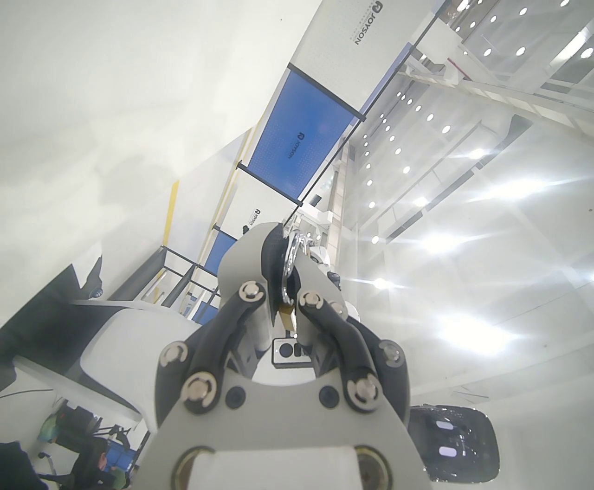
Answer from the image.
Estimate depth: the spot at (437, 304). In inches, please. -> Approximately 191.9 in.
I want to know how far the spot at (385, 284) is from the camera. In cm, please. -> Approximately 610.9 cm.
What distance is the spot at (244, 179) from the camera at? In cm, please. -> Approximately 362.3 cm.
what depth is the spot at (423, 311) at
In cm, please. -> Approximately 505.0 cm.
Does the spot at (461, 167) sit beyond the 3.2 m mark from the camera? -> Yes.
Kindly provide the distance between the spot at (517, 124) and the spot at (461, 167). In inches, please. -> Approximately 58.9 in.
